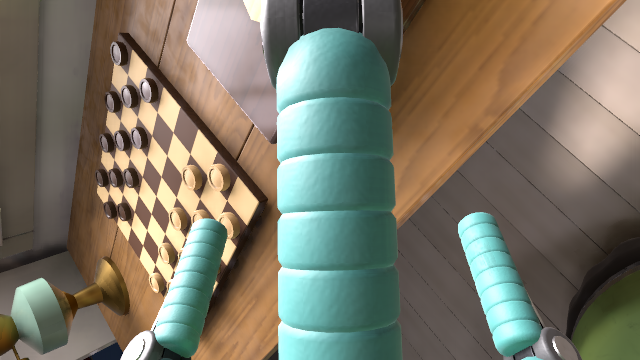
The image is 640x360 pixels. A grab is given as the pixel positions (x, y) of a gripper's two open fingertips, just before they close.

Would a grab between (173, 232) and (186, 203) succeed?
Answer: Yes

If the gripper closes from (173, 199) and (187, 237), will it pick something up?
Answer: Yes

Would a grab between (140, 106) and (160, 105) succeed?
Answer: No

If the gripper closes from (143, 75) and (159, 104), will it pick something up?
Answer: Yes

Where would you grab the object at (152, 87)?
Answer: [[147, 68], [155, 111]]

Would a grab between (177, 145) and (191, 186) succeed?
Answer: No

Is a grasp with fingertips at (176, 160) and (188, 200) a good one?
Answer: No

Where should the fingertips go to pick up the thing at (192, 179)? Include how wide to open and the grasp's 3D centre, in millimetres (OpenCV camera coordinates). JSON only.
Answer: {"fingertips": [[188, 156], [200, 198]], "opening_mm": 50, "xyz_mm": [-144, -3, 456]}

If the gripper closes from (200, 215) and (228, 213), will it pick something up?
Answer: No

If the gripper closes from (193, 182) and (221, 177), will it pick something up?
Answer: No

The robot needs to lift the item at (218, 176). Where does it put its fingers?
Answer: [[214, 153], [228, 199]]

